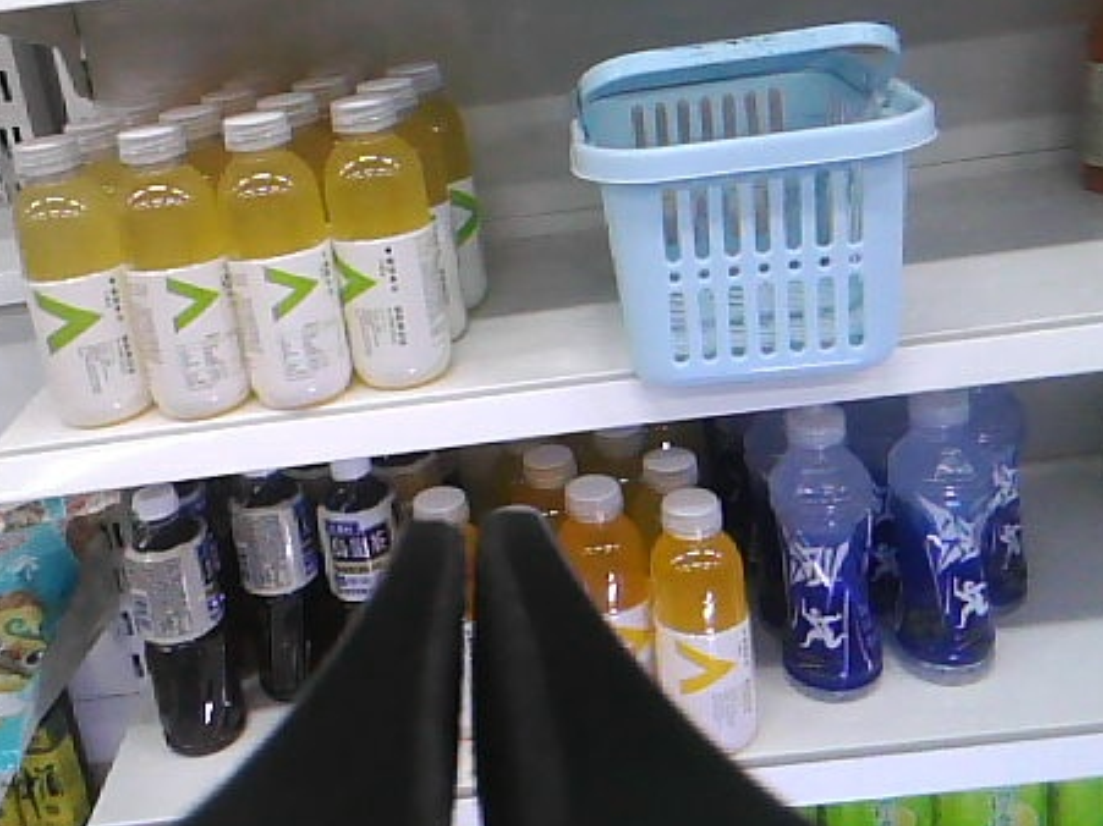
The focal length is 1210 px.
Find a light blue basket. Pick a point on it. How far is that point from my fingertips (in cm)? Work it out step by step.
Where the fingertips would meet: pixel (463, 602), depth ≈ 12.0 cm
Light blue basket: pixel (744, 157), depth ≈ 63.7 cm
Ahead = object depth - fingertip depth = 63.7 - 12.0 = 51.7 cm
Right of the fingertips ≈ 14.9 cm
Down from the fingertips ≈ -10.6 cm
Straight-line distance = √(ahead² + right² + down²) = √(51.7² + 14.9² + (-10.6)²) = 54.8 cm
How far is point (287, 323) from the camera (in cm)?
73.8
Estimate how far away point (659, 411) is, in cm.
74.1
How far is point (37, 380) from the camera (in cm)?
111.1
